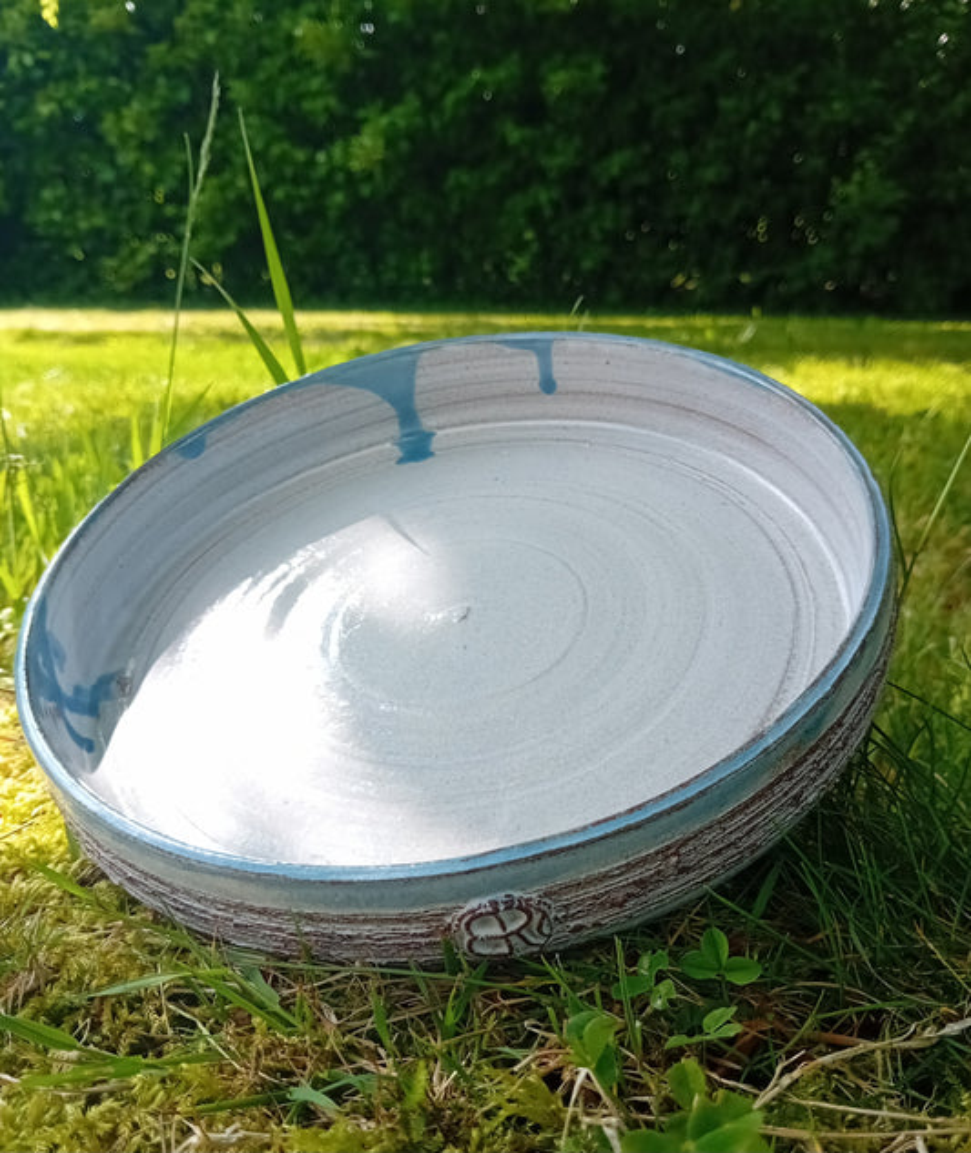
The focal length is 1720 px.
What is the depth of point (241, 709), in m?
0.519
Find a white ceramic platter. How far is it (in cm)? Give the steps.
Location: (463, 647)
Edges: (33, 742), (886, 552)
Span in pixels = sqrt((886 - 33)^2 + (742 - 552)^2) = 874 px
True span ≈ 26.2 cm
Depth = focal length * true span / span in pixels = 1720 * 26.2 / 874 = 51.6 cm
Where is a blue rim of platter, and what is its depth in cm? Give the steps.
Location: (518, 849)
Edges: (30, 733), (889, 558)
Span in pixels = sqrt((889 - 30)^2 + (733 - 558)^2) = 877 px
True span ≈ 22.1 cm
Depth = focal length * true span / span in pixels = 1720 * 22.1 / 877 = 43.3 cm
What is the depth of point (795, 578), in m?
0.507
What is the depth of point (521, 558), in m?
0.546
